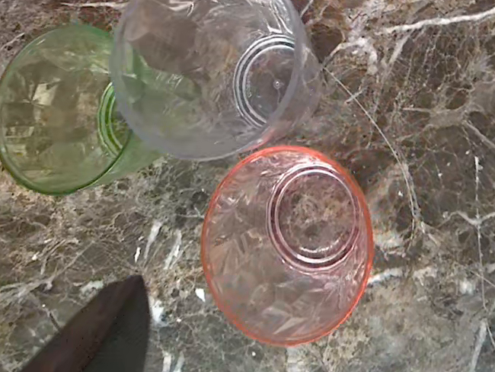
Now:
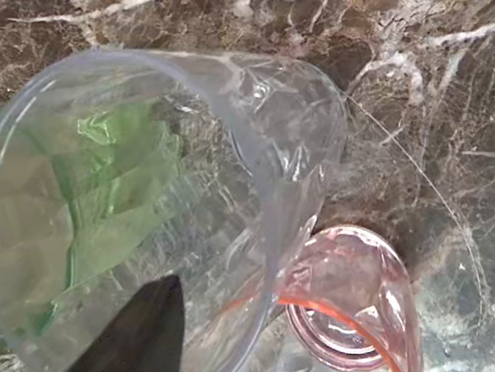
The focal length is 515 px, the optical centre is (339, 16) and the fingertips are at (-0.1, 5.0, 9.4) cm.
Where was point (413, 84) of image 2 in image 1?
[371, 59]
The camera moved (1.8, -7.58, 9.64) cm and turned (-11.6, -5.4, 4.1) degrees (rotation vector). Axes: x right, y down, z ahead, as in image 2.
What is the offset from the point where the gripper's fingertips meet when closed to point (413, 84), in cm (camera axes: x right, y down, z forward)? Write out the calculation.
Match in image 1: (371, 59)
Lens distortion: small
With the camera's turn undone = (371, 59) rotated by (11.6, 5.4, -4.1) degrees = (420, -50)
Parallax in y = -50 − 84 = -134 px
Pixels from centre = -50 − 16 = -66 px
Depth = (focal length × move down − pixels from centre × move ahead) / parallax = (515 × (-7.58) − (-66) × 9.64) / (-134) = (-3903.7 − (-636.24)) / (-134) = -3267.46 / (-134) = 24.4 cm
Right of the camera ≈ 3.5 cm
Down from the camera ≈ 3.0 cm
From the fingertips = (right, down, depth) − fingertips = (3.5, 3.0, 24.4) − (-0.1, 5.0, 9.4) = (3.6, -2.0, 15.0) cm
Would the fingertips close on that exact spot? no
